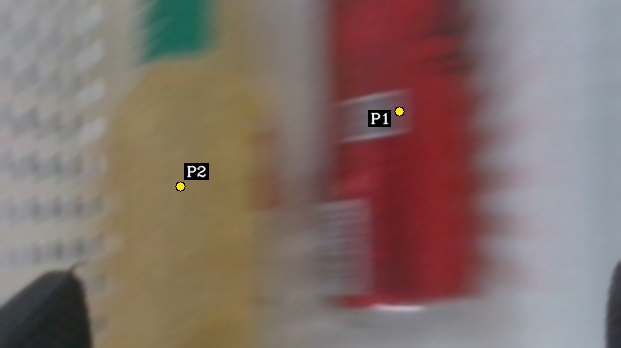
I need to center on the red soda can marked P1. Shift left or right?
Right
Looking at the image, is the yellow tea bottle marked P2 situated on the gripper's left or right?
Left
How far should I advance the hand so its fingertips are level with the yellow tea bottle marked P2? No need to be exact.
18 cm
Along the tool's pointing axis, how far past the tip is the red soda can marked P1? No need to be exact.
18 cm
